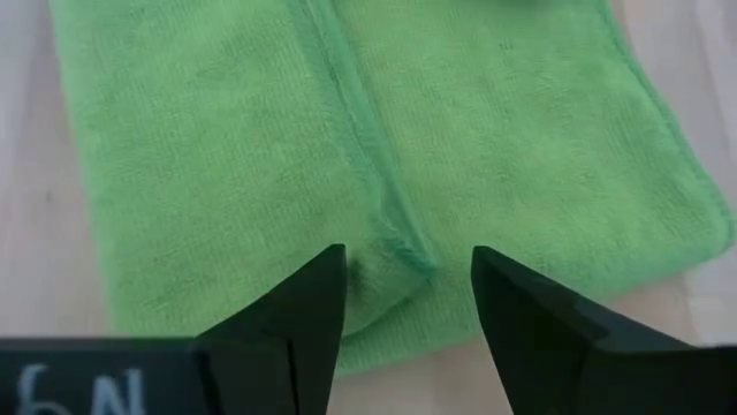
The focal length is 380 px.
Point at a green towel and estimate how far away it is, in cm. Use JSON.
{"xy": [412, 130], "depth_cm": 13.6}
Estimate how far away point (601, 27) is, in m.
0.152
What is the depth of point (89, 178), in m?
0.126
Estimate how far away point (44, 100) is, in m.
0.132
